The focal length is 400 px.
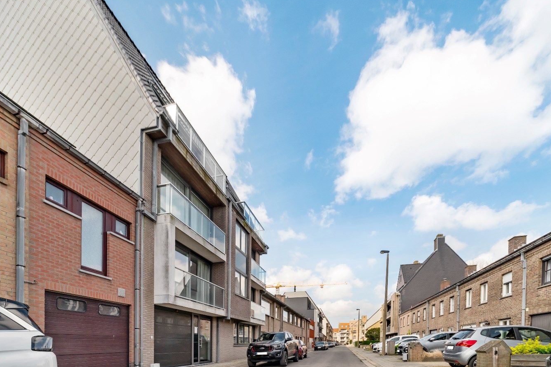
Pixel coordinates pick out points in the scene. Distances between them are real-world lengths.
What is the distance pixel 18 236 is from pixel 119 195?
4.07m

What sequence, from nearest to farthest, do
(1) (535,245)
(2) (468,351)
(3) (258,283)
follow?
(2) (468,351)
(1) (535,245)
(3) (258,283)

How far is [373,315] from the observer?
72870mm

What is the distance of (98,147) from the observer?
14.0 metres

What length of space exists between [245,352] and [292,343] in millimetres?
6237

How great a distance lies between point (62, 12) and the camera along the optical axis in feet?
49.4

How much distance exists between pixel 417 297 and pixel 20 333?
46706mm

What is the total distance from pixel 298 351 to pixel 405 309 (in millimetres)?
28710

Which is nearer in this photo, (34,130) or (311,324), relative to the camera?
(34,130)

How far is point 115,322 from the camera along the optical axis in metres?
11.4

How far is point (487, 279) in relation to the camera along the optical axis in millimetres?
20833

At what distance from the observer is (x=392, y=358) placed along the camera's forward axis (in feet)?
71.8

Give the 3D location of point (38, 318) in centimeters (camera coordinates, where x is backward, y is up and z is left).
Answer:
(-836, -280, 489)

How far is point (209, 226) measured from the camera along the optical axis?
58.7 ft

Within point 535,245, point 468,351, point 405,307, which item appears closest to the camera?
point 468,351

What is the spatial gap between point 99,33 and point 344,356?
85.2 ft

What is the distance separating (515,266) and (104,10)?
65.5 ft

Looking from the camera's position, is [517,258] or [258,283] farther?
[258,283]

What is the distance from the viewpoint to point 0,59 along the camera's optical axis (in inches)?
643

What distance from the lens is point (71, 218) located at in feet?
32.3

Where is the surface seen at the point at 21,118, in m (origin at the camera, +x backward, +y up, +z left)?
(-8.43, 1.34, 5.24)

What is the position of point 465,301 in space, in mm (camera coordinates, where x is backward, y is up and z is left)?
(-25136, -7451, -12016)
